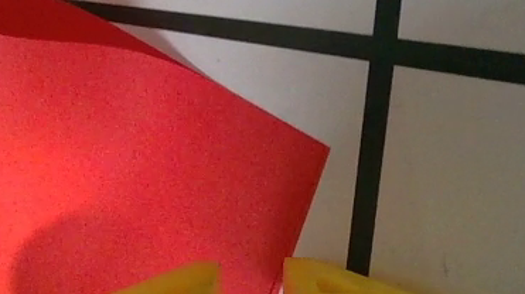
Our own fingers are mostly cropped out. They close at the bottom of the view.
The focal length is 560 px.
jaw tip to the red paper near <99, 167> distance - 40 mm.
